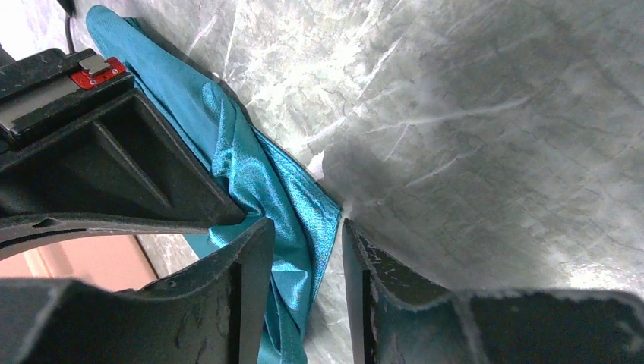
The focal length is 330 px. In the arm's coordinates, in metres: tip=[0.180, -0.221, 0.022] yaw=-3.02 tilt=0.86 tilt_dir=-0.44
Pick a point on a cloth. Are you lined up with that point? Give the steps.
Cloth: at (266, 182)
Going straight down, the gripper lands at: (326, 212)
Offset right in the image ~ -0.034 m
Offset up in the image ~ 0.006 m
Image right, in the arm's axes = (cos(yaw), sin(yaw)) = (cos(-3.02), sin(-3.02)) = (-0.993, -0.121)
Image up, in the arm's axes = (-sin(yaw), cos(yaw)) = (0.121, -0.993)
Move = offset right * image right + offset up * image up = -0.034 * (-0.993, -0.121) + 0.006 * (0.121, -0.993) = (0.034, -0.002) m
Target = tip + move = (0.180, -0.221) + (0.034, -0.002) = (0.214, -0.223) m
Length of the move = sqrt(0.034**2 + (-0.002)**2) = 0.034 m
Lined up (within 0.02 m)? 0.034 >= 0.02, so no
